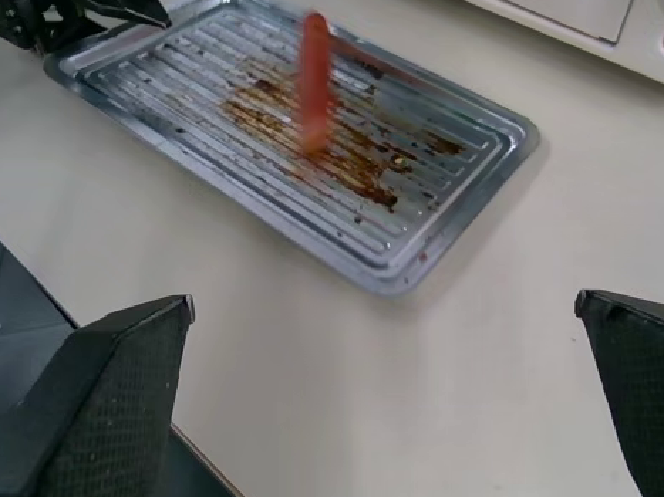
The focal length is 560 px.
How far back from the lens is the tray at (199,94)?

334 mm

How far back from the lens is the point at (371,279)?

248 mm

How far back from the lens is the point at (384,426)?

210 mm

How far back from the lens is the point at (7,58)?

386 mm

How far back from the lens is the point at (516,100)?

327 mm

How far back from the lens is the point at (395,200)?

275 mm

